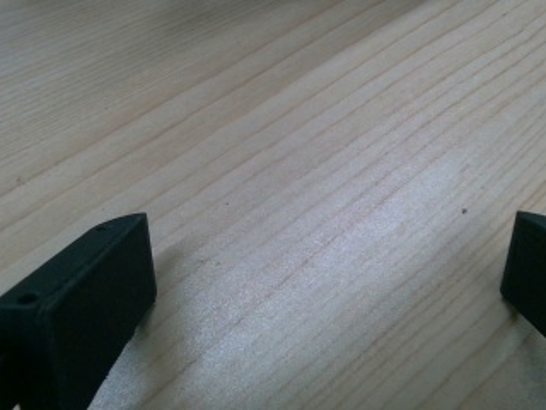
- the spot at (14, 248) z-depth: 116 mm
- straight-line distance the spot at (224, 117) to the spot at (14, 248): 80 mm
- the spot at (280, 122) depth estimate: 135 mm
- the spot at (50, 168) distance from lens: 129 mm
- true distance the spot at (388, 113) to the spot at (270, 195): 55 mm
